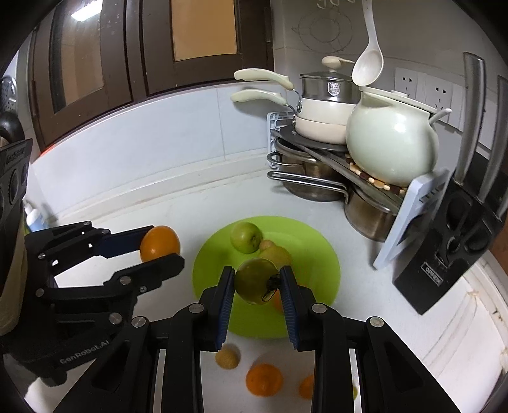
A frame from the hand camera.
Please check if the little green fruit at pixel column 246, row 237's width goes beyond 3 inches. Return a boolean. False
